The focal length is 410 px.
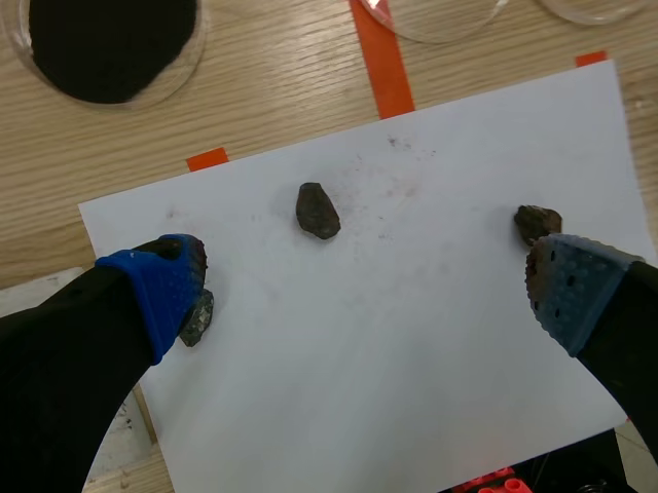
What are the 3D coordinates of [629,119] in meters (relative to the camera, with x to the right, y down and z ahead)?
(0.170, -0.077, 0.229)

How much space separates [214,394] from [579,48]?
276 mm

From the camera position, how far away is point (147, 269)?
8.7cm

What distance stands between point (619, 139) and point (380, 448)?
222 mm

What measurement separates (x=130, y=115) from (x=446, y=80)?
16.5 cm

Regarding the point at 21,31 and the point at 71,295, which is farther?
the point at 21,31

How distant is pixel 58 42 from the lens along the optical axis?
19.1 centimetres

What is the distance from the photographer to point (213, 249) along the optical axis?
8.19 inches

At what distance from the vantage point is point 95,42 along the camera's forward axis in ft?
0.63

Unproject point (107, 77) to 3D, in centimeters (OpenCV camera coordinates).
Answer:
(-10.9, -8.5, 19.3)

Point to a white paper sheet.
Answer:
(411, 340)

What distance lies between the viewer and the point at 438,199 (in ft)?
0.72

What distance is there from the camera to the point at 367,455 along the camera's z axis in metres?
0.22

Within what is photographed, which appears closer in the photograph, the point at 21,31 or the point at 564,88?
the point at 21,31

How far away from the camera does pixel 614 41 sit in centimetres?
22.5

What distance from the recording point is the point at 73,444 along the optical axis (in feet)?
0.23

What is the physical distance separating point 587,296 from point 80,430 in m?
0.10

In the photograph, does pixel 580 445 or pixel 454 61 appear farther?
pixel 580 445
